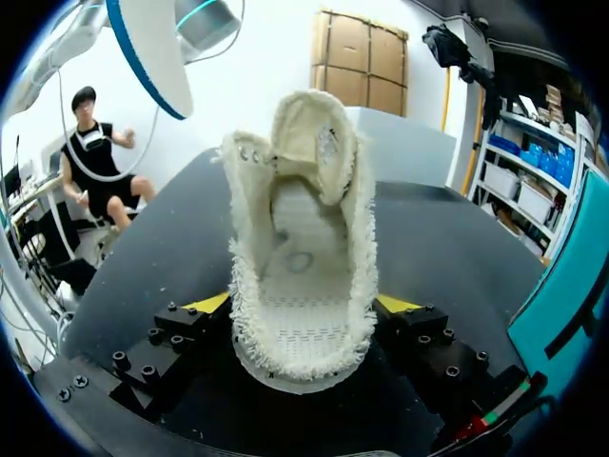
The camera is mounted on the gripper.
Q: Is it pixel (349,138) or pixel (453,103) that's closer to the camera? Tell me briefly.
A: Looks like pixel (349,138).
Q: For this photo, is pixel (217,70) or pixel (167,287) closer to the camera? Answer in a sentence.
A: Pixel (167,287) is in front.
Q: Could you estimate how far pixel (207,119) is from the camera? Report lengths in inches. A rough figure will do. Answer in a sentence.
A: It's 48 inches away.
